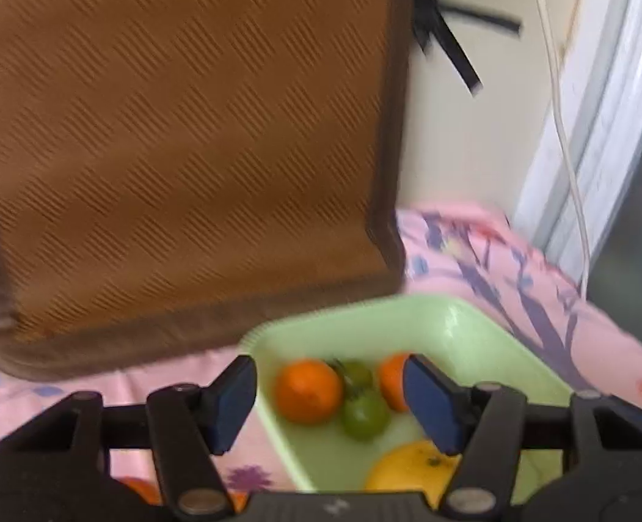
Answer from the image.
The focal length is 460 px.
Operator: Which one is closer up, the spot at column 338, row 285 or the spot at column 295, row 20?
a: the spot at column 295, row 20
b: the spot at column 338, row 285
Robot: a
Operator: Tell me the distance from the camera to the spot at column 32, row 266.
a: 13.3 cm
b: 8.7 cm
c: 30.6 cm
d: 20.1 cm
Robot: c
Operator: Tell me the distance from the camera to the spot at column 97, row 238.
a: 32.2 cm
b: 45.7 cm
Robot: a
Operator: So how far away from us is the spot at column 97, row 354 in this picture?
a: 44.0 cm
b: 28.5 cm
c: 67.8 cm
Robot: b
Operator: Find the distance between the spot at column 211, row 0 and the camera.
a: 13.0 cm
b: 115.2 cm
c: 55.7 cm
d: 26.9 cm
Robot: d
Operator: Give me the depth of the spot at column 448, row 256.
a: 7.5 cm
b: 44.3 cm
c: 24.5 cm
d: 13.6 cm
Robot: b
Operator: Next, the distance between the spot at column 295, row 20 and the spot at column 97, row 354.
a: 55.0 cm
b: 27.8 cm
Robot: b
